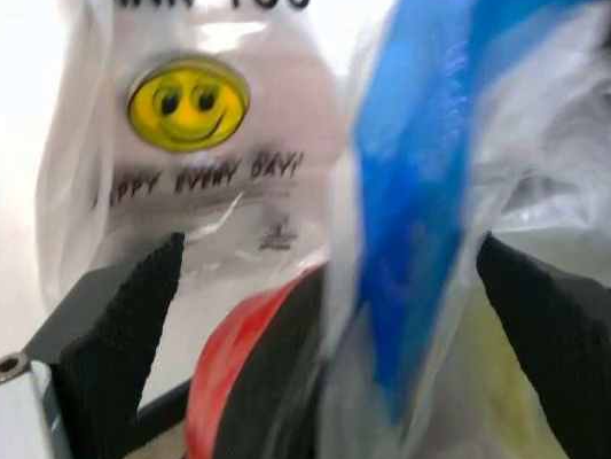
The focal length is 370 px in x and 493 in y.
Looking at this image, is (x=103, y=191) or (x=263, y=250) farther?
(x=263, y=250)

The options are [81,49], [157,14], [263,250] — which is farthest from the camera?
[263,250]

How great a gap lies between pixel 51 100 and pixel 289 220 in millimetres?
244

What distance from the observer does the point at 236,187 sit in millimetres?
403

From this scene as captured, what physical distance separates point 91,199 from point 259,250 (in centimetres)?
18.6

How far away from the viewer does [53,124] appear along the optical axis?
25.7 cm

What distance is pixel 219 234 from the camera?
41.8 centimetres

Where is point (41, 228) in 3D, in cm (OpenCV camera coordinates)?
(-21.3, 0.0, 29.5)

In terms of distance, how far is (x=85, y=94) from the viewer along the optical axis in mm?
261

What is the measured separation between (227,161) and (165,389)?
26.7 centimetres

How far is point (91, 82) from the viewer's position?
26.1 cm

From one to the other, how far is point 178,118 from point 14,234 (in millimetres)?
162

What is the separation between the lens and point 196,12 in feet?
1.10

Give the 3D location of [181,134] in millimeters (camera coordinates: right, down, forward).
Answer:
(-120, -69, 362)

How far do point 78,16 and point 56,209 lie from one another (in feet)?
0.39

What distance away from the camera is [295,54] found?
0.36 meters

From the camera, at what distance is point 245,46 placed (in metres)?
0.35

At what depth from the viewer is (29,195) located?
0.32 meters

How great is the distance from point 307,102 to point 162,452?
0.40 metres

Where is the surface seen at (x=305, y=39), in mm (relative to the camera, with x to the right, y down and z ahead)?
(0, -133, 353)

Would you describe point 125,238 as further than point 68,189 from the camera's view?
Yes

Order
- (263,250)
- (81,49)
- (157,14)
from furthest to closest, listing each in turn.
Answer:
1. (263,250)
2. (157,14)
3. (81,49)
